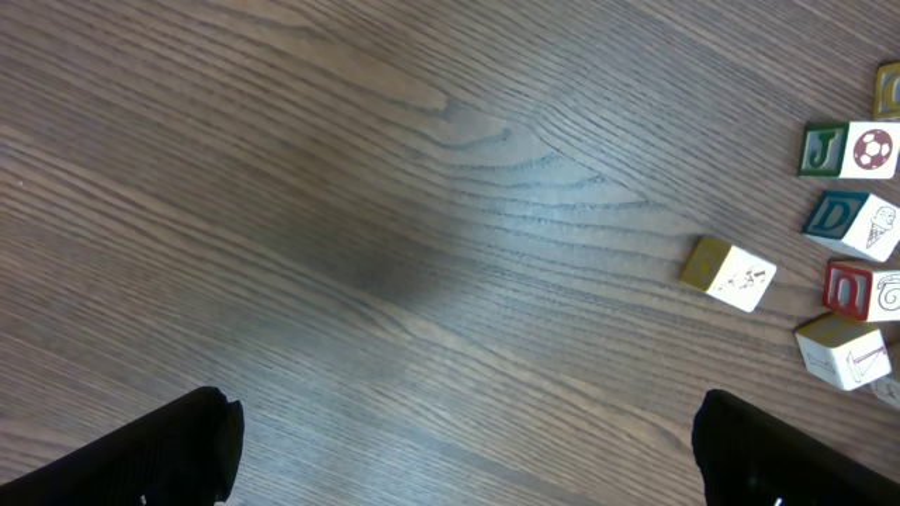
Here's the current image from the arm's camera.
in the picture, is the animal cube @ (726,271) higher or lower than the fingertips Higher.
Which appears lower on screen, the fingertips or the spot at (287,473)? The spot at (287,473).
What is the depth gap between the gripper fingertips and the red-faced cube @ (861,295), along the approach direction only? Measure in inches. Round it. 6 inches.
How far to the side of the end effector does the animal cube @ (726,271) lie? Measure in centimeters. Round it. Right: 15 centimeters.
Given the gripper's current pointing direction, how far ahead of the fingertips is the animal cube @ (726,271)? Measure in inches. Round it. 6 inches.
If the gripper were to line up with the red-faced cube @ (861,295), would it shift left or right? Right.
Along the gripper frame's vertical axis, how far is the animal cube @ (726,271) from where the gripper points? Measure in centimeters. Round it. Down: 5 centimeters.
